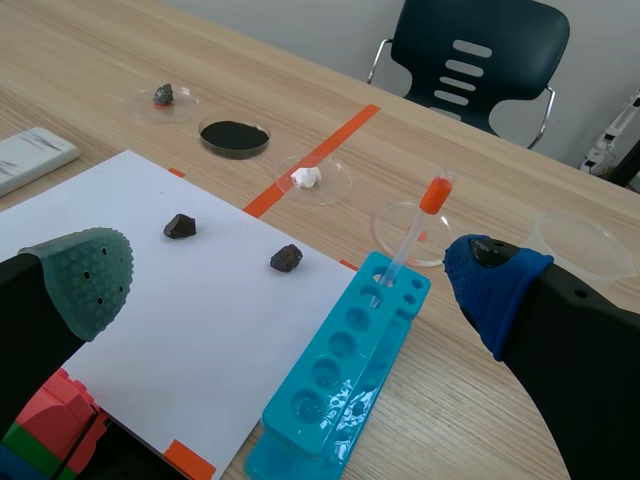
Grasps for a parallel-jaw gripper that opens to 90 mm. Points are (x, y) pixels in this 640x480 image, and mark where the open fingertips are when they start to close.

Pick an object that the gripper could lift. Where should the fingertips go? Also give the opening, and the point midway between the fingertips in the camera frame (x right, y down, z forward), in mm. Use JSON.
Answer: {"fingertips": [[177, 211], [184, 252]], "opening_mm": 56, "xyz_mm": [-139, -7, 372]}

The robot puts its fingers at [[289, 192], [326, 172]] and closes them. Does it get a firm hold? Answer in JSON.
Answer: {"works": true}

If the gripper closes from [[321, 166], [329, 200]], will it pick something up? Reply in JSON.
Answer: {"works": false, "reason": "slips"}

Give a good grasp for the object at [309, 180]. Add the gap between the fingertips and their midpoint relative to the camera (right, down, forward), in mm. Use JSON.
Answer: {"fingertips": [[278, 183], [332, 180]], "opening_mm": 65, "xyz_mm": [-24, -65, 458]}

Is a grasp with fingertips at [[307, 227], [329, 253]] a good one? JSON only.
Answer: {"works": false, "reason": "misses"}

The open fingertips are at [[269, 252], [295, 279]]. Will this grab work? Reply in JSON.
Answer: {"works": true}

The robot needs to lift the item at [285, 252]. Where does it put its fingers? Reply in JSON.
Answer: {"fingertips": [[275, 249], [298, 278]]}

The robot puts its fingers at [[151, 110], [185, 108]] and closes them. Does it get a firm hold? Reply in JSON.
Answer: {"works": false, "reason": "misses"}

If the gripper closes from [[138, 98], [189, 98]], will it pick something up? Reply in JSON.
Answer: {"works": true}

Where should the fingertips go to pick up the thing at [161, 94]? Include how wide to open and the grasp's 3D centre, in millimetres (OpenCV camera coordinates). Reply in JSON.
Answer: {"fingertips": [[147, 101], [180, 98]], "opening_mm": 43, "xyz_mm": [-219, -187, 525]}

